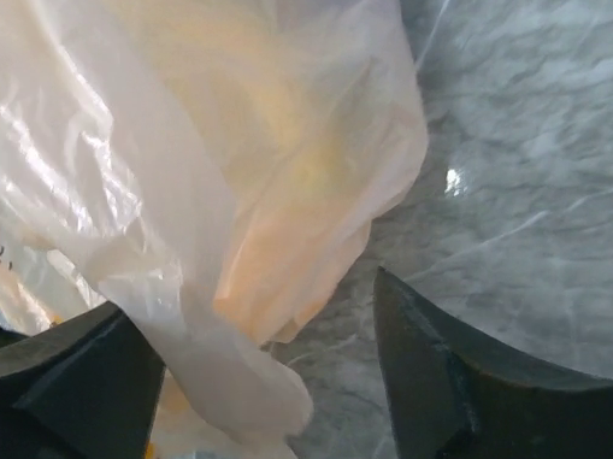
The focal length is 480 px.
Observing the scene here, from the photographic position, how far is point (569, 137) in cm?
20.2

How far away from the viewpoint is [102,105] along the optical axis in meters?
0.109

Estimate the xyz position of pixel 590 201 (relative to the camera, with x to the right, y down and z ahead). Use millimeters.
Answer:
(117, -12, 198)

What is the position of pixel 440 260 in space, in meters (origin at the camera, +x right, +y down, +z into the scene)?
(0.063, 0.015, 0.226)

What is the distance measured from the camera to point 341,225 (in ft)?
0.666

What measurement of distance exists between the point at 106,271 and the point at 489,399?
0.274ft

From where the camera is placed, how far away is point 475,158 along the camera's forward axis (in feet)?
0.720

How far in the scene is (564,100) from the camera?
20.3 cm

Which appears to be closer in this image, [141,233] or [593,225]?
[141,233]

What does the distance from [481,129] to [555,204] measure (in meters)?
0.046

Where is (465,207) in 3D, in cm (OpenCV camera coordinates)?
(7.3, -1.0, 22.1)

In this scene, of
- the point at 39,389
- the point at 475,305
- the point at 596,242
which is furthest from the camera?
the point at 475,305

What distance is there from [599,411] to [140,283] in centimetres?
9.1

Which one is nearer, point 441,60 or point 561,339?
point 561,339

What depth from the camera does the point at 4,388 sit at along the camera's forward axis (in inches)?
2.45

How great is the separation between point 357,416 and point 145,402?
15.1 cm

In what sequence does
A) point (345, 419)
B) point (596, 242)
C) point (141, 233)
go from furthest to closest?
1. point (345, 419)
2. point (596, 242)
3. point (141, 233)

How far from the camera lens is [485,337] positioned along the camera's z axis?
94 millimetres

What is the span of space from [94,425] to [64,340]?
0.056 feet

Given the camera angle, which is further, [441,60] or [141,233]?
[441,60]

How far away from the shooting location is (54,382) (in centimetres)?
7.4

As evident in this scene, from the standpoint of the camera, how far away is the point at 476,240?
21.9 cm

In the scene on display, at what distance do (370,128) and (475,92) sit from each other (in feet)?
0.172
